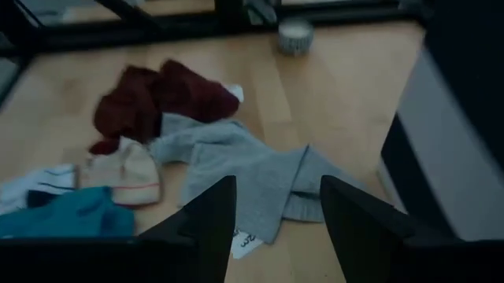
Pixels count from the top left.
(1) Project the fingertip-to-grey garment near (277, 175) vector onto the approach axis: how long is it? A rough figure will do.
Solution: Roughly 131 mm
(2) Is the gripper pointing at the grey garment near (277, 175) tightly enough, meaning within 30 mm? Return a boolean.
Solution: False
(3) where's the teal garment near (83, 215) from the tool tip, lateral vertical and depth
A rough figure will do.
Solution: Left by 172 mm, down by 90 mm and forward by 102 mm
